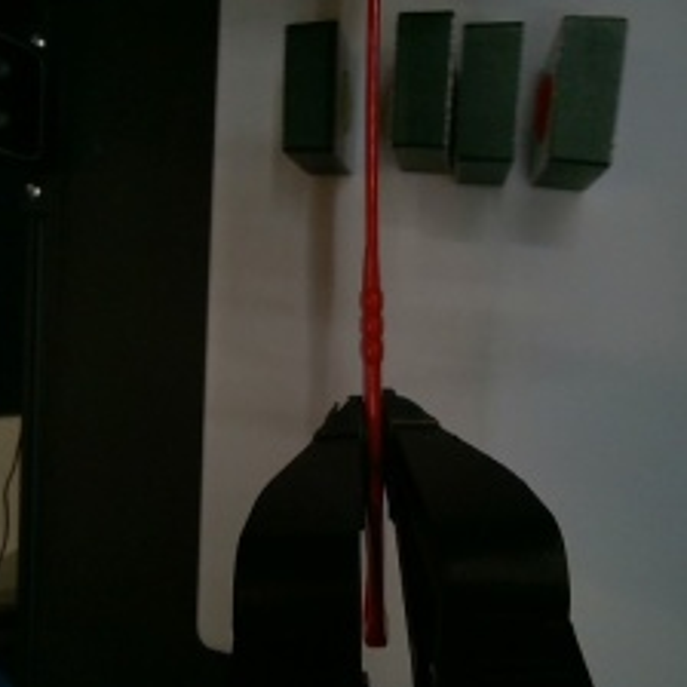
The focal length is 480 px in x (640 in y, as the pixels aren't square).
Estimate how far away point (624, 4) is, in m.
0.20
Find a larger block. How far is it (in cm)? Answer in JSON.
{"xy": [424, 59], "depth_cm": 17.5}
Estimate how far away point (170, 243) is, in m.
0.23
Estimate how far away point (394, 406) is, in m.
0.12
